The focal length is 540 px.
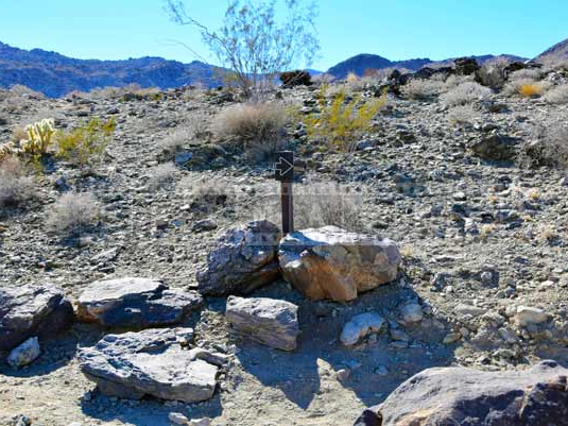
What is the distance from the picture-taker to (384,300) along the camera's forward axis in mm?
4534

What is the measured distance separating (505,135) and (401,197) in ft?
8.16

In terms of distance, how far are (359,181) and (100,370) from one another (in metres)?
4.54

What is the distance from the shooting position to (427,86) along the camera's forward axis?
13243mm

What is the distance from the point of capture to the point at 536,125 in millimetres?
8029

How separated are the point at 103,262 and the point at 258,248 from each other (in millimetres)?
1933

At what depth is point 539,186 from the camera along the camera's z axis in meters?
6.55

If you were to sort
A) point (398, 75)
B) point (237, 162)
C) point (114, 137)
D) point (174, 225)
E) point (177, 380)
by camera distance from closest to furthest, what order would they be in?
point (177, 380), point (174, 225), point (237, 162), point (114, 137), point (398, 75)

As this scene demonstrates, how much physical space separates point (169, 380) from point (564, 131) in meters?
6.31

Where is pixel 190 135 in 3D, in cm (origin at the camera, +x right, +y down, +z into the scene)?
(-175, -145, 1011)

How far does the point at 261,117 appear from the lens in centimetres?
963

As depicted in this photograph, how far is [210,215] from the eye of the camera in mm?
6713

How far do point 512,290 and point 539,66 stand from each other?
14.8 metres

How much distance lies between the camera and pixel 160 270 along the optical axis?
218 inches

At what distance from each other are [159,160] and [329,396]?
6.40 metres

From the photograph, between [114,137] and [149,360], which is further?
[114,137]

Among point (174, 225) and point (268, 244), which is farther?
point (174, 225)

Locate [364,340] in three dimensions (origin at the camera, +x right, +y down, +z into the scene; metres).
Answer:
(0.63, 1.00, 4.22)

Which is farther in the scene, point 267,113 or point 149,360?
point 267,113

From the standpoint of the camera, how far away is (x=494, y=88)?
1360 centimetres

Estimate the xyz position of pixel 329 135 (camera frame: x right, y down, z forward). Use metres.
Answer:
(0.74, -1.25, 8.66)

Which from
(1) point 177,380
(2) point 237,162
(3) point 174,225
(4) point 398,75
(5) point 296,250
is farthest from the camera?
(4) point 398,75

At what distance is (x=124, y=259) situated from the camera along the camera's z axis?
5.91 m
